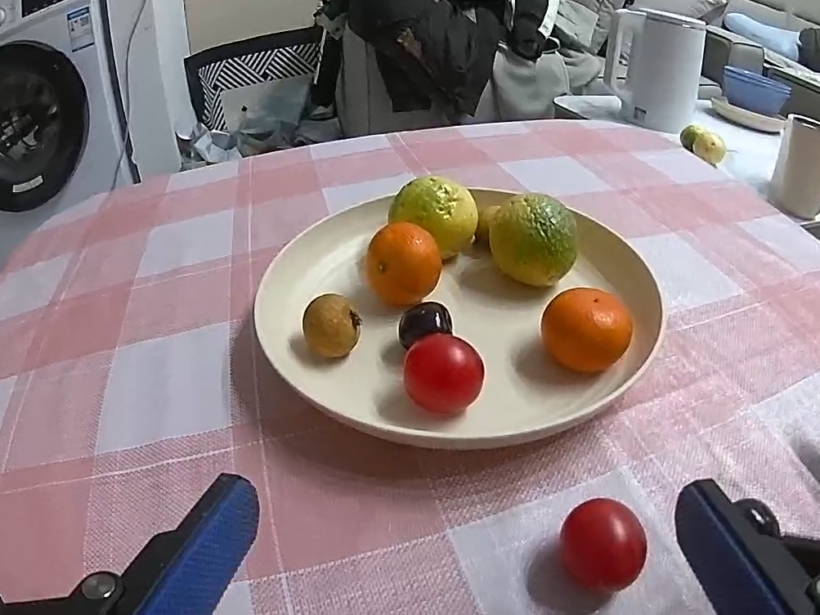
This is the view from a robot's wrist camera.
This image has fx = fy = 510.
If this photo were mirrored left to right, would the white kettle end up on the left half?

yes

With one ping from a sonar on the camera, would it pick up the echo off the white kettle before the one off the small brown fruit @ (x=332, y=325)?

no

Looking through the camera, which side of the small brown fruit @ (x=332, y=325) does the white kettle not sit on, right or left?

left

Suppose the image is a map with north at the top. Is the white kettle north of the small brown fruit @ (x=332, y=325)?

yes

